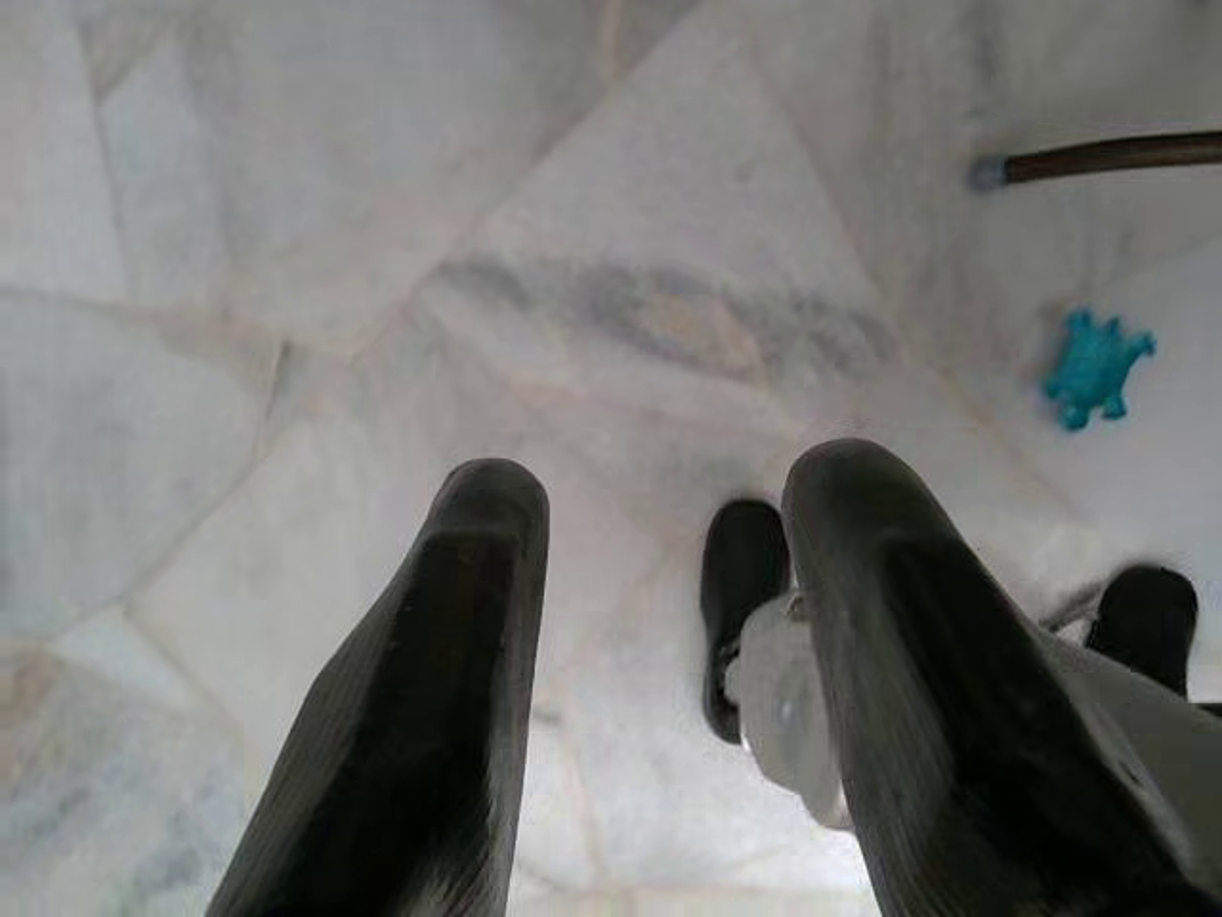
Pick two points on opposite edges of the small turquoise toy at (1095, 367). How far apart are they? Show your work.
Actual size ≈ 9.5 cm
Edges: (1067, 428), (1118, 319)
Size in pixels = √((1118 − 1067)² + (428 − 319)²) = 120 px
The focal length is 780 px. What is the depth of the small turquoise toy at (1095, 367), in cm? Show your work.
Distance from the camera = focal length × actual size ÷ size in pixels = 780 × 9.5 ÷ 120 = 61.8 cm
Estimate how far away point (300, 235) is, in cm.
66.5
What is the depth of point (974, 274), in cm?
62.5
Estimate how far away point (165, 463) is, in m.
0.68
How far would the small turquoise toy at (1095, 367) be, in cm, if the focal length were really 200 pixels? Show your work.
Distance from the camera = focal length × actual size ÷ size in pixels = 200 × 9.5 ÷ 120 = 15.8 cm
